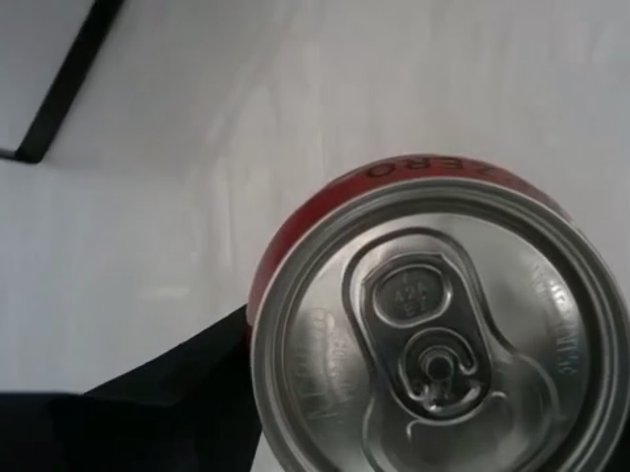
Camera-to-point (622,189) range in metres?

0.170 meters

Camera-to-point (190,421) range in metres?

0.062 meters

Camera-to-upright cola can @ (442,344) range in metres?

0.068 meters

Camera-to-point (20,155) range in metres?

0.197 meters

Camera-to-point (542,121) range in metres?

0.172 meters

